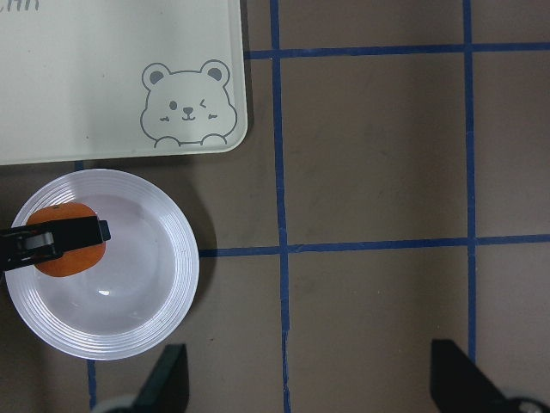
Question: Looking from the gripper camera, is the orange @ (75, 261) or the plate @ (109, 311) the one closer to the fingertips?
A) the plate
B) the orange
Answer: B

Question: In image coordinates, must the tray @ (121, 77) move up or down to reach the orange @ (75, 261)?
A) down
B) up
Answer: A

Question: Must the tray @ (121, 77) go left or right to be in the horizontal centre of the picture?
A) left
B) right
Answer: B

